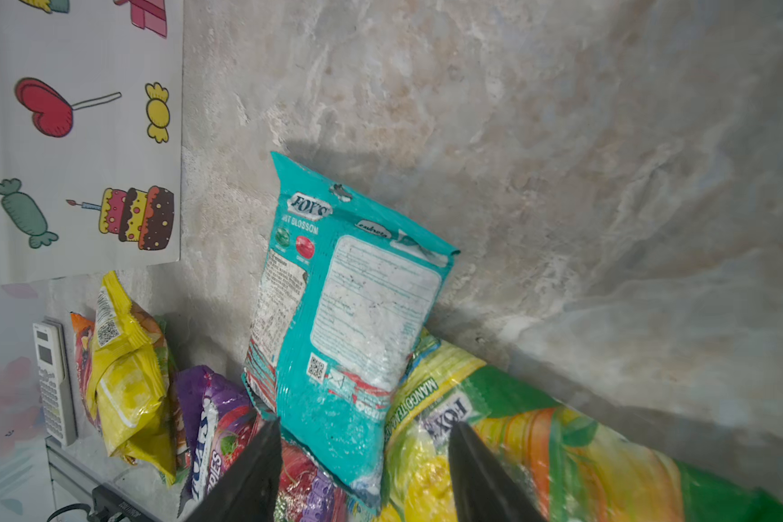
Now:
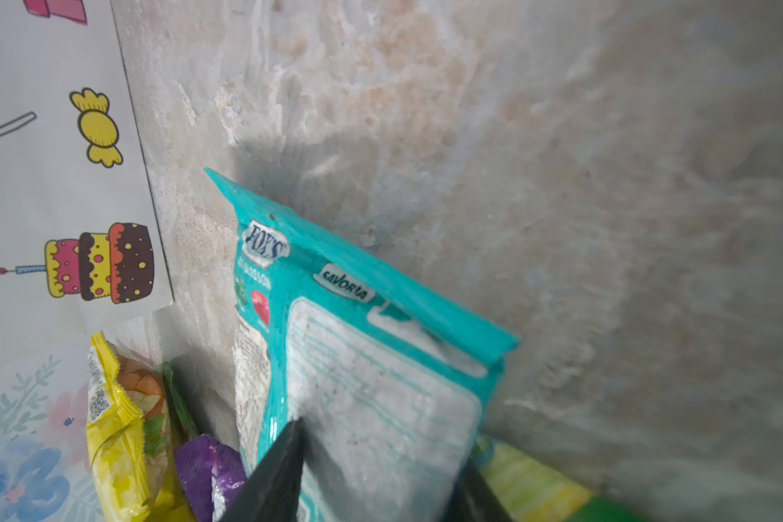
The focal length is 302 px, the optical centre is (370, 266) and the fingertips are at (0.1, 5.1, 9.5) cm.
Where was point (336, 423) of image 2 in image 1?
[363, 298]
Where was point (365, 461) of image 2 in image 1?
[378, 314]
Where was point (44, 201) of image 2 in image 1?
[112, 158]
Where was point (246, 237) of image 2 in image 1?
[291, 203]
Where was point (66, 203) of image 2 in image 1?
[125, 163]
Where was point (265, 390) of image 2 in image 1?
[296, 302]
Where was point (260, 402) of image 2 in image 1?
[289, 311]
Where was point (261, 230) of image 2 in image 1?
[305, 199]
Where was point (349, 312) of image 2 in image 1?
[378, 242]
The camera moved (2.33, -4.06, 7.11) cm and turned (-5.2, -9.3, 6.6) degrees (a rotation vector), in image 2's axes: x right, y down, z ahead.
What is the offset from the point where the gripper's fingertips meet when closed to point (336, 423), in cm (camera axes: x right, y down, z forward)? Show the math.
Same point in image 1: (363, 298)
Lens distortion: small
With the camera's turn undone = (363, 298) rotated by (5.2, 9.3, -6.6) degrees = (414, 268)
Shift in y = 268 - 423 = -155 px
Pixels from centre = 268 - 266 = 2 px
Depth = (focal length × move down - pixels from centre × move ahead) / shift = (302 × (-4.06) - 2 × 7.11) / (-155) = (-1226.12 - 14.22) / (-155) = -1240.34 / (-155) = 8.0 cm
Right of the camera ≈ -0.9 cm
Down from the camera ≈ 3.9 cm
Offset = (right, down, depth) - fingertips = (-0.9, 3.9, 8.0) - (0.1, 5.1, 9.5) = (-1.0, -1.2, -1.5) cm
Would closing now pinch that exact spot? maybe
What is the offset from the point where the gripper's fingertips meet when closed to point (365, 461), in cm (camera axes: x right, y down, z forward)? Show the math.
Same point in image 1: (378, 314)
Lens distortion: small
With the camera's turn undone = (378, 314) rotated by (5.2, 9.3, -6.6) degrees = (431, 283)
Shift in y = 283 - 461 = -178 px
Pixels from centre = 283 - 266 = 17 px
Depth = (focal length × move down - pixels from centre × move ahead) / shift = (302 × (-4.06) - 17 × 7.11) / (-178) = (-1226.12 - 120.87) / (-178) = -1346.99 / (-178) = 7.6 cm
Right of the camera ≈ -0.1 cm
Down from the camera ≈ 4.6 cm
Offset = (right, down, depth) - fingertips = (-0.1, 4.6, 7.6) - (0.1, 5.1, 9.5) = (-0.2, -0.5, -1.9) cm
Would closing now pinch that exact spot? maybe
